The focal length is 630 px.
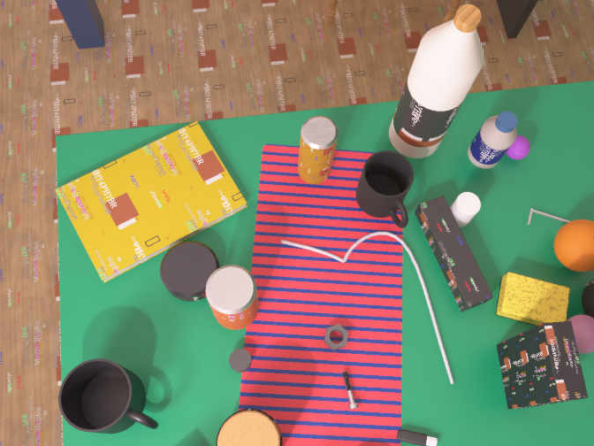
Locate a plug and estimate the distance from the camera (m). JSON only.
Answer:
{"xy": [415, 438], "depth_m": 0.873}

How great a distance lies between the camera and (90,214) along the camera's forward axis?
96.4 centimetres

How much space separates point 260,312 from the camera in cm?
93.8

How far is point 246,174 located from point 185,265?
183 mm

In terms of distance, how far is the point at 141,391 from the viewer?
0.868 m

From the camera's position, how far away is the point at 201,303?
940 mm

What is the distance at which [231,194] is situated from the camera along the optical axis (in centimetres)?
98.3

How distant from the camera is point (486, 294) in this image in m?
0.922

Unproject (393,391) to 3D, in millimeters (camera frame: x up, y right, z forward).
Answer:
(-243, 140, 906)

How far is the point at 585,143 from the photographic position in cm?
105.5

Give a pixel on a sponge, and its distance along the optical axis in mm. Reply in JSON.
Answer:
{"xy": [531, 300], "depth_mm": 924}

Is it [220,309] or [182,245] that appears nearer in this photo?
[220,309]

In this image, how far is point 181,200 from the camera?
3.205 feet

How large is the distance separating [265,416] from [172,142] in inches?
18.17

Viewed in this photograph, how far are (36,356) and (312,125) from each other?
124.1 centimetres

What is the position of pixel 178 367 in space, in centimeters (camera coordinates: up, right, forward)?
(-20.6, -16.8, 90.8)

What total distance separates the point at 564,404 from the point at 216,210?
0.593 m
